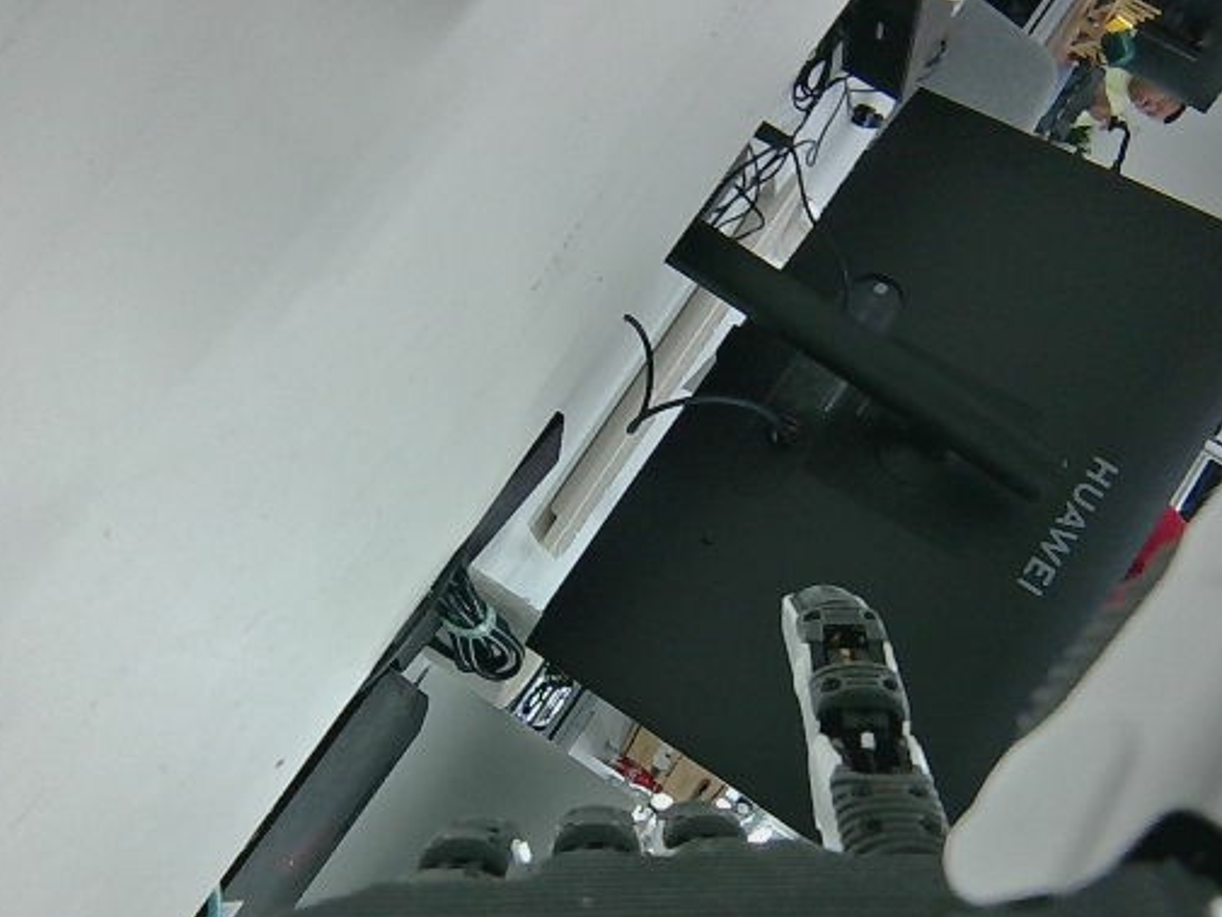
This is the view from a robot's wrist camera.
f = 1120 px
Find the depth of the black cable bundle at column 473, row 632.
Approx. 29.3 inches
